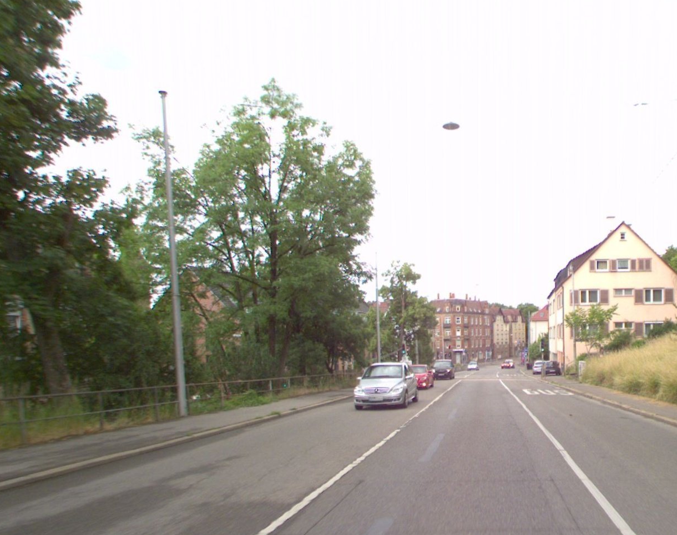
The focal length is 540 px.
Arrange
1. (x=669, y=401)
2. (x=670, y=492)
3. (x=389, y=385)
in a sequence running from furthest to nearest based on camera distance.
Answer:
1. (x=389, y=385)
2. (x=669, y=401)
3. (x=670, y=492)

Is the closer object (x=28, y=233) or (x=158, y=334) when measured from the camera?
(x=28, y=233)

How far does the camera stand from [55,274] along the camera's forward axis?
14478 millimetres

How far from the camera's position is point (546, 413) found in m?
14.2

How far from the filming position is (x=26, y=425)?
12.0 meters

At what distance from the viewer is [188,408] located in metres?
17.4

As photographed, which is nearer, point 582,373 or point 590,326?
point 582,373

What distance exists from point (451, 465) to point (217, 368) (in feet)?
58.2

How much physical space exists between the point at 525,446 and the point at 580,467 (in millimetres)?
1879

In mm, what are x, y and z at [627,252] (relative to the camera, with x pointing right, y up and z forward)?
(25167, 1795, 43490)

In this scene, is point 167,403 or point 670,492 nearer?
point 670,492

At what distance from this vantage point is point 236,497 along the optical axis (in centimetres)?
663

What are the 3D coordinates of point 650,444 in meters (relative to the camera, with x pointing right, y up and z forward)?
(5.44, -3.01, 8.18)

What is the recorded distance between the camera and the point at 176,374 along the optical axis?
712 inches

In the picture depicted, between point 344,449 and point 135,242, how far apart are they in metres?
8.88

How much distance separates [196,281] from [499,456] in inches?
1003

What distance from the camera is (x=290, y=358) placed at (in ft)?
115

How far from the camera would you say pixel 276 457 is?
9360mm

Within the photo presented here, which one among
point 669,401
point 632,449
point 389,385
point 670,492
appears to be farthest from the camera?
point 389,385

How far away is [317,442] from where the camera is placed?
1085 cm

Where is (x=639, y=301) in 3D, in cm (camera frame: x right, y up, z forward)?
(2614, -245, 4257)

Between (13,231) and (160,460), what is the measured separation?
7.15 m

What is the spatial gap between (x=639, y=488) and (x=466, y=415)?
890cm
